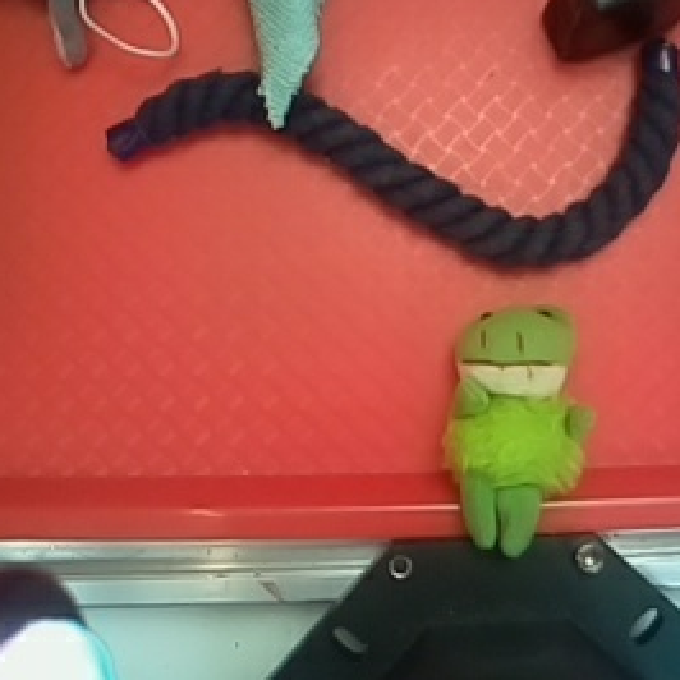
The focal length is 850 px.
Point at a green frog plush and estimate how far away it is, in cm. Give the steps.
Position in the image: (517, 433)
Endpoints: (518, 308), (518, 556)
Size in pixels = 556 - 308 = 248 px
Actual size ≈ 7.6 cm
Depth = focal length · actual size / size in pixels = 850 · 7.6 / 248 = 26.0 cm
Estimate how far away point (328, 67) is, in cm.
29.8
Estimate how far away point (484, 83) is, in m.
0.298
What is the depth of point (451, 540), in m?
0.271
